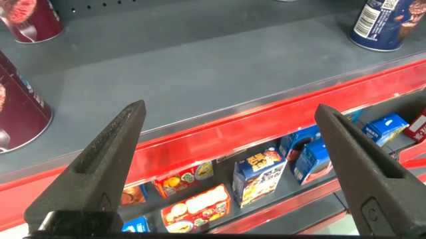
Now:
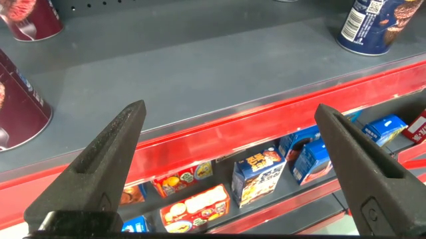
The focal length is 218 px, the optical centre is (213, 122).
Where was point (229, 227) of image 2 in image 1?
[231, 227]
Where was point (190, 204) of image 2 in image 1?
[191, 204]
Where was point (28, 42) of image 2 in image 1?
[29, 43]
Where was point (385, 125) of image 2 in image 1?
[386, 124]
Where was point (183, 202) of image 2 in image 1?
[184, 202]
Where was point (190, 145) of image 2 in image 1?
[190, 145]
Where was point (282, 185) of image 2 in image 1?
[283, 185]
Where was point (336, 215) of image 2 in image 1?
[337, 215]
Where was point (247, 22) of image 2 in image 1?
[247, 22]
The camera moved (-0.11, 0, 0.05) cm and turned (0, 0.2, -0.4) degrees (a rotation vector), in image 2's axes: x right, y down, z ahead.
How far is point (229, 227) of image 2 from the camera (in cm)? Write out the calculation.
Match in image 1: (231, 227)
Lens distortion: small
Without the rotation = (231, 227) rotated by (0, -0.2, 0.4) degrees = (230, 227)
Parallax in x = 230 - 229 = 1 px, too small to triangulate
Estimated depth ≈ 54.0 cm
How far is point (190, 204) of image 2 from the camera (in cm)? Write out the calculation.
Match in image 1: (191, 204)
Lens distortion: small
Without the rotation = (191, 204) rotated by (0, -0.2, 0.4) degrees = (190, 204)
Parallax in x = 190 - 190 = 0 px, too small to triangulate
Estimated depth ≈ 48.1 cm
